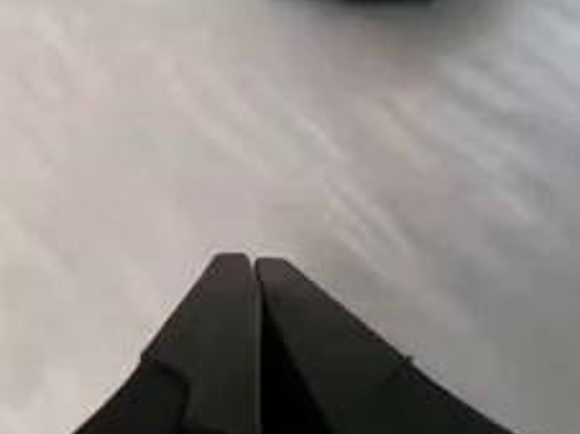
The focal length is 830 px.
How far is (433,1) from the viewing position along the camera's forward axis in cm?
12.3

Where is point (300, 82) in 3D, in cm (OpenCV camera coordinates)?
(0.1, -2.1, 13.1)

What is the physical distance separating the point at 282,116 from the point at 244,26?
17mm

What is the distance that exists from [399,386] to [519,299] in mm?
51

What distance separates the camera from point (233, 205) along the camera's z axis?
137 mm

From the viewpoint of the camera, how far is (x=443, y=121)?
0.401ft

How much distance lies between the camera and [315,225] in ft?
0.430

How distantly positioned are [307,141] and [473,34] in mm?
29

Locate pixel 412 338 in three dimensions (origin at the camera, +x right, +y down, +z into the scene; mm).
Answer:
(17, 17, 126)

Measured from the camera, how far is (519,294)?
0.119 metres

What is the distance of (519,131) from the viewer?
0.388 feet

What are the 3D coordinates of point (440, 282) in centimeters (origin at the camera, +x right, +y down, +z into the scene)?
(2.1, 0.9, 12.4)

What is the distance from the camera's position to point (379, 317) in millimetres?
128

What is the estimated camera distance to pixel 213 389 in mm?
70

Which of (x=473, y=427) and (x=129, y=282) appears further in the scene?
(x=129, y=282)

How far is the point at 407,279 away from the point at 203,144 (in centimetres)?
4.0

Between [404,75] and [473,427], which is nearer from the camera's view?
[473,427]

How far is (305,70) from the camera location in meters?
0.131

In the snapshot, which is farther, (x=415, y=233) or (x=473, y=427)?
(x=415, y=233)

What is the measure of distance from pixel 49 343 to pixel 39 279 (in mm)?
12
